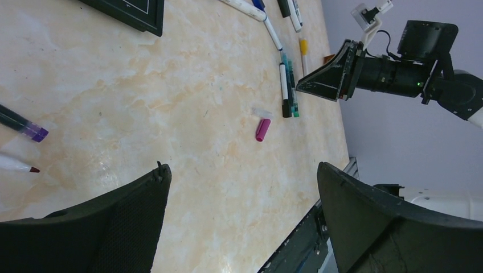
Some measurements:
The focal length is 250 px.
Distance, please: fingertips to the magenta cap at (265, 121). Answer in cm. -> 24.4
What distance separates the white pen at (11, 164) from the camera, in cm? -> 14.9
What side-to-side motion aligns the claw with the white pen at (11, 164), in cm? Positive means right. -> -14.3
